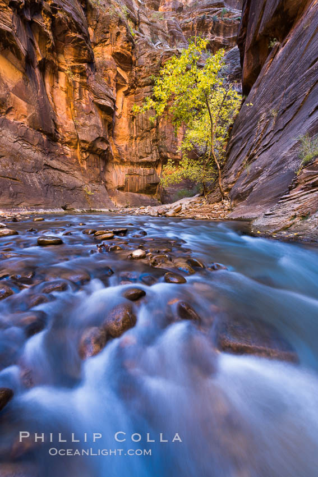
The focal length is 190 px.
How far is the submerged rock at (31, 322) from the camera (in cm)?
136.5
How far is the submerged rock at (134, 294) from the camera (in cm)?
172.9
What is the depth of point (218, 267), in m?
2.438
